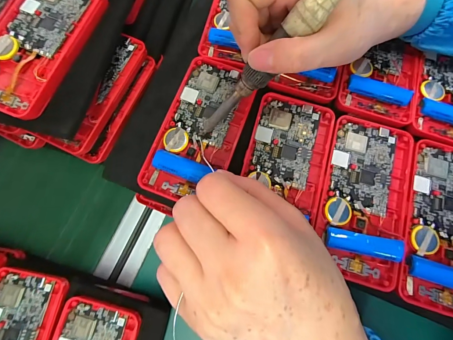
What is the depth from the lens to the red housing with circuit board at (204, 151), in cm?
22.4
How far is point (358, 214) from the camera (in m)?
0.205
